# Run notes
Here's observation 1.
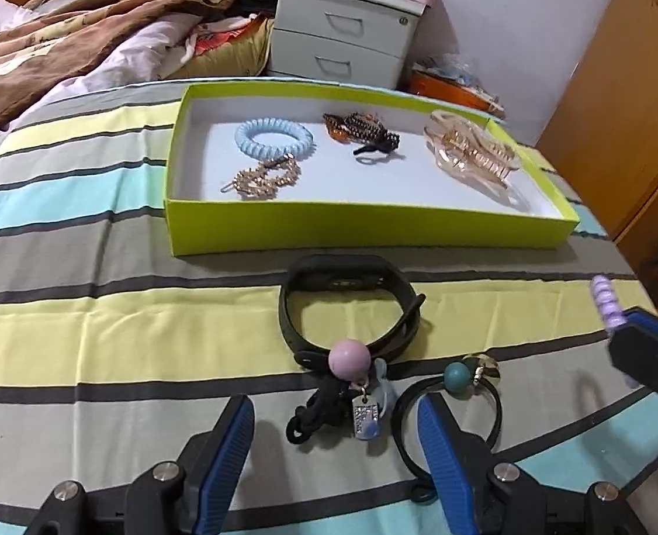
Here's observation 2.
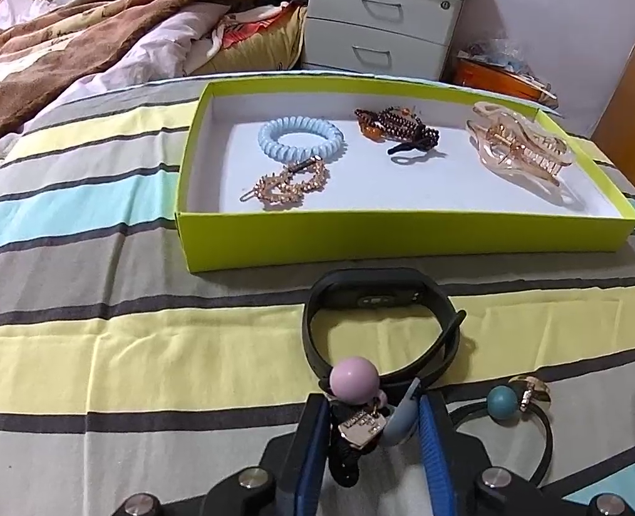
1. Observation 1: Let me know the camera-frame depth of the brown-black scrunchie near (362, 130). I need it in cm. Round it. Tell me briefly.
26 cm from the camera.
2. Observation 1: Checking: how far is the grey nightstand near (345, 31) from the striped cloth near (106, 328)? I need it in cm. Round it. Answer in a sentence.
It comes to 97 cm.
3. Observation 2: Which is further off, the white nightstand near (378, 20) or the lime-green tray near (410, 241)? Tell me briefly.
Looks like the white nightstand.
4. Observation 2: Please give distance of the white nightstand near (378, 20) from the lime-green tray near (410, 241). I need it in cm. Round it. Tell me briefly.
Best guess: 90 cm.
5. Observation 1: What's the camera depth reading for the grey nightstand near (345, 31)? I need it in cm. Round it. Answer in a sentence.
The depth is 82 cm.
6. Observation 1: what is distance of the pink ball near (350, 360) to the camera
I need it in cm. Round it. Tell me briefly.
12 cm from the camera.
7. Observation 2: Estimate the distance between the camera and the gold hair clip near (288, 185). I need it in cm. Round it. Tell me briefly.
Looks like 21 cm.
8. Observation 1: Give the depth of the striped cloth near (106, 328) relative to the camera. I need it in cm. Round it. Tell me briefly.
Estimated at 13 cm.
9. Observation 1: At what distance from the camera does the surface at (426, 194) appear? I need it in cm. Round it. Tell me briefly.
Roughly 24 cm from the viewpoint.
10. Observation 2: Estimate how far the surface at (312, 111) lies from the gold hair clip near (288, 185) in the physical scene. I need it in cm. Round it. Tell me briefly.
Best guess: 9 cm.
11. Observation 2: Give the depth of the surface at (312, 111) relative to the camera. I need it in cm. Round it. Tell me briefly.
Approximately 27 cm.
